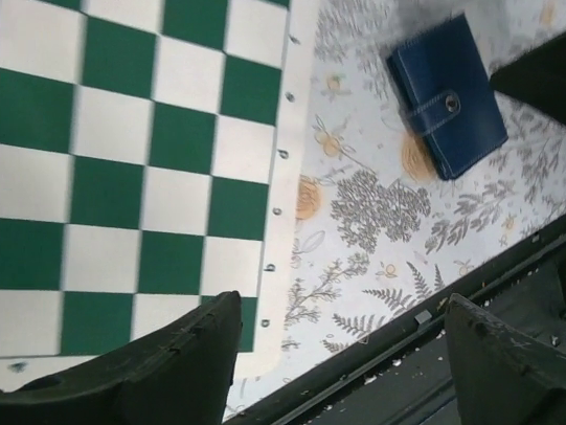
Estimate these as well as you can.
### Suppose the image is cut in two down the middle and only the left piece is saved. Is the card holder at (x=434, y=63) in the saved piece?
no

### If each half of the frame held a separate inventory, which half's inventory, right or left, would contain the card holder at (x=434, y=63)?
right

### If the chessboard at (x=105, y=104) swapped spots with whatever lies at the centre of the frame, would the chessboard at (x=105, y=104) head right or left?
right

